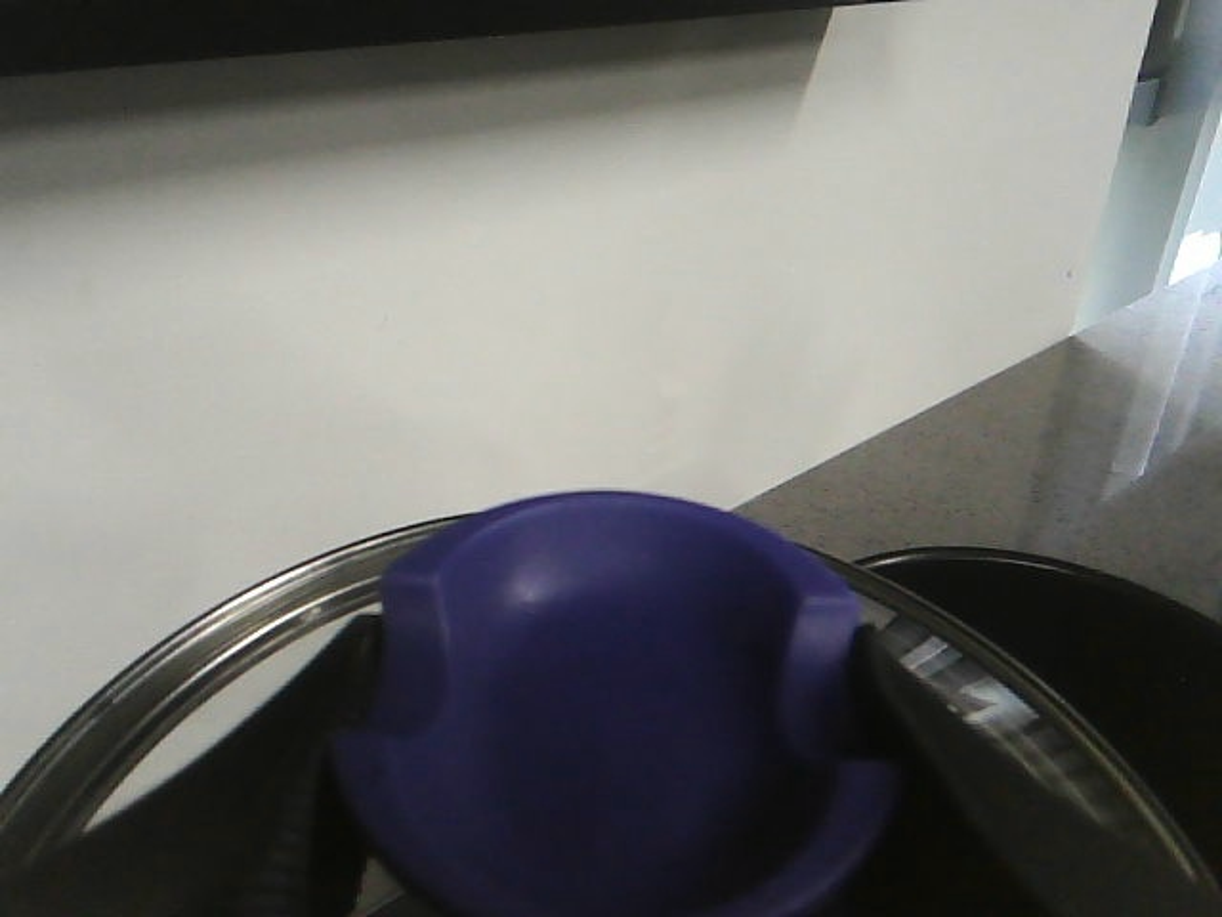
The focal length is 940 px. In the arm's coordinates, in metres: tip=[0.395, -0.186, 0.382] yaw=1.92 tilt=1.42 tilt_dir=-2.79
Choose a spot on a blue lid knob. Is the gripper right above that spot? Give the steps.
Blue lid knob: at (611, 698)
Where the gripper would land: (609, 688)
Gap right in the image ≈ 0.001 m
Gap up in the image ≈ -0.007 m
Image right, in the arm's axes = (cos(yaw), sin(yaw)) = (cos(1.92), sin(1.92)) = (-0.342, 0.940)
Image up, in the arm's axes = (-sin(yaw), cos(yaw)) = (-0.940, -0.342)
Move = gap right × image right + gap up × image up = 0.001 × (-0.342, 0.940) + (-0.007) × (-0.940, -0.342) = (0.006, 0.003) m
New position = tip + move = (0.395, -0.186) + (0.006, 0.003) = (0.401, -0.183) m
Distance to move = √(0.006² + 0.003²) = 0.007 m
Lined up (within 0.02 m)? 0.007 < 0.02, so yes
